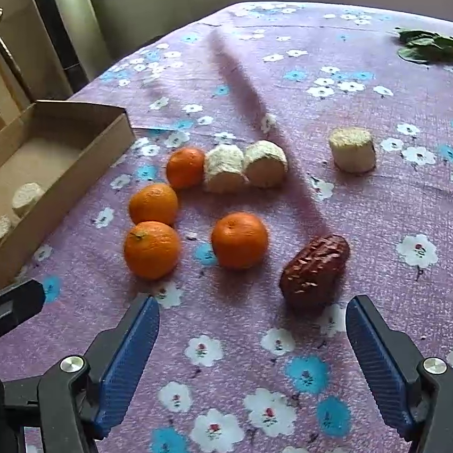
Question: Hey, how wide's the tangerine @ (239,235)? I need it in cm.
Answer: 3.2

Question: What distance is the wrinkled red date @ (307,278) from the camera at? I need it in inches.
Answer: 6.2

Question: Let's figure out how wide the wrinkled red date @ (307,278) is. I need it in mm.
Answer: 26

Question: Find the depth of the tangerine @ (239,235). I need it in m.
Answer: 0.181

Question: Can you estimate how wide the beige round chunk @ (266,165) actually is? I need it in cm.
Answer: 3.0

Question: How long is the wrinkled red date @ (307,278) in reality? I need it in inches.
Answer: 1.6

